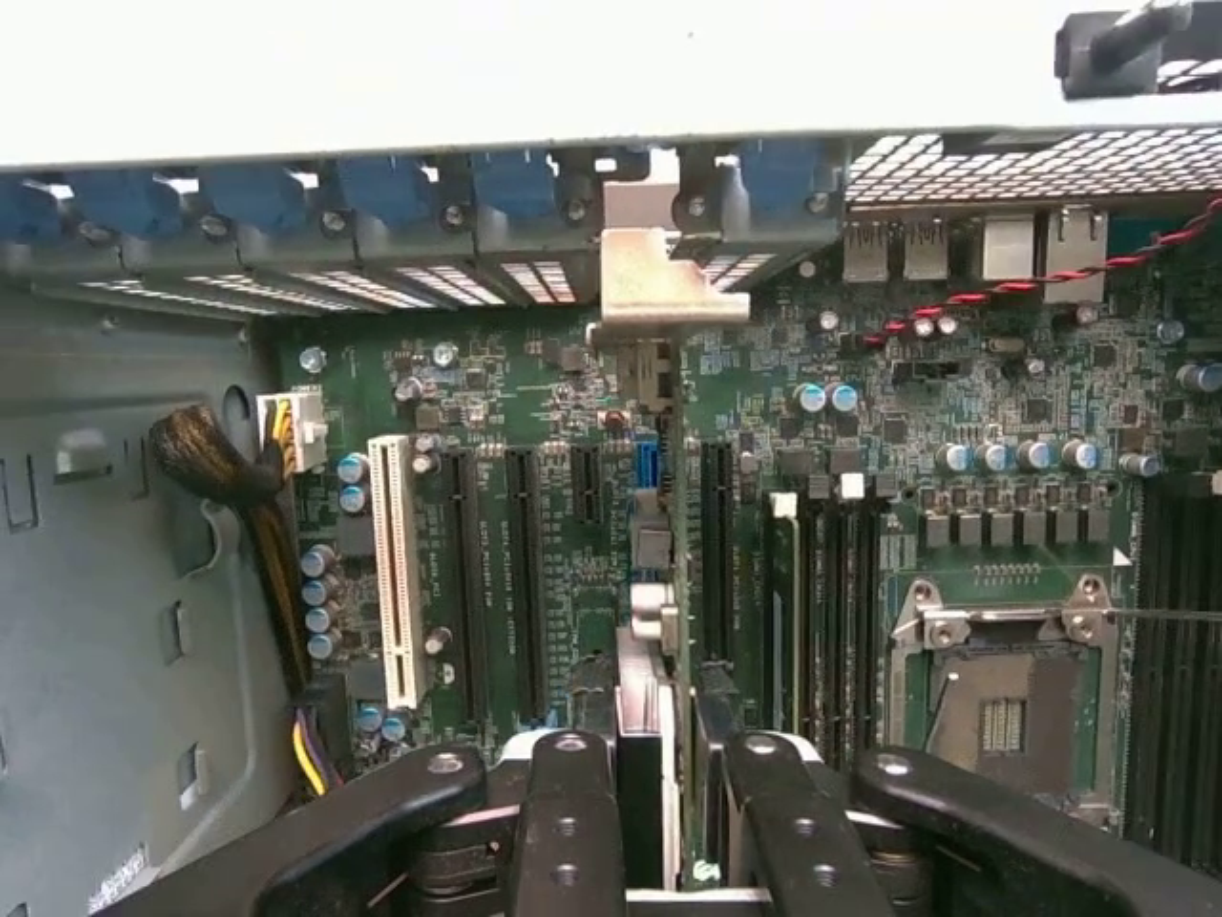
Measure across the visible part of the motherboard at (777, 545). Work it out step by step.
Real span ≈ 27.3 cm
Opposite edges: (304, 562), (1146, 532)
Span in the image = √((1146 − 304)² + (562 − 532)²) = 843 px
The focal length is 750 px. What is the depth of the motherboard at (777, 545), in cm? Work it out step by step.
Depth = focal length × real span / span in the image = 750 × 27.3 / 843 = 24.3 cm
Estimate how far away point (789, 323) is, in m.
0.236
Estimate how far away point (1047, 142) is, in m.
0.103
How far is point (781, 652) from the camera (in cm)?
24.1
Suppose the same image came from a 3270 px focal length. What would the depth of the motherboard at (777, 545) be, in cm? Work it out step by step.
Depth = focal length × real span / span in the image = 3270 × 27.3 / 843 = 105.9 cm
